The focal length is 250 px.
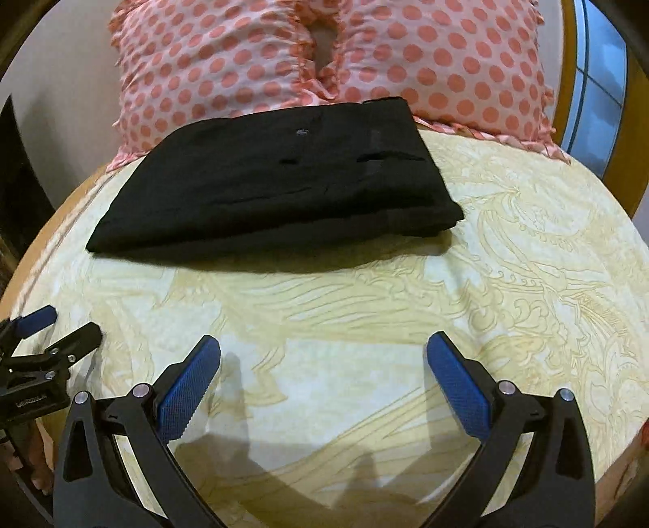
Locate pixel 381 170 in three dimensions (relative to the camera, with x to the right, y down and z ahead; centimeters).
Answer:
(3.4, -5.7, 14.0)

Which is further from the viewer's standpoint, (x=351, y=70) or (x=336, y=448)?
(x=351, y=70)

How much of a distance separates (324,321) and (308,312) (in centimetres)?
1.0

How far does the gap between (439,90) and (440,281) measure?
30.4cm

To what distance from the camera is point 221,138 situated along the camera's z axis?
246 mm

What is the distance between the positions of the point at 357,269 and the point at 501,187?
0.186 metres

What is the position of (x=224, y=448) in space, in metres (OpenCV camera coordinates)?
(-0.044, 0.081, 0.082)

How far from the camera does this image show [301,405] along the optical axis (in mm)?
97

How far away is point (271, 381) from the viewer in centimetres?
10.5

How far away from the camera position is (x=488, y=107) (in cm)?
25.7

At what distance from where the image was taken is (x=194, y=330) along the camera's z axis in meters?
0.124

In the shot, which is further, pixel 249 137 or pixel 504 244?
pixel 249 137

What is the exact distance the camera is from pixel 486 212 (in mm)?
171

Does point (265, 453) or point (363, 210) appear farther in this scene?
point (363, 210)

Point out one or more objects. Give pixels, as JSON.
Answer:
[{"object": "blue window", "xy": [596, 81]}]

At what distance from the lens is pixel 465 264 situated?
13.2 centimetres

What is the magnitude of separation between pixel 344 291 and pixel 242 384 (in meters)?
0.072

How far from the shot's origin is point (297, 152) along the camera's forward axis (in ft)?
0.632
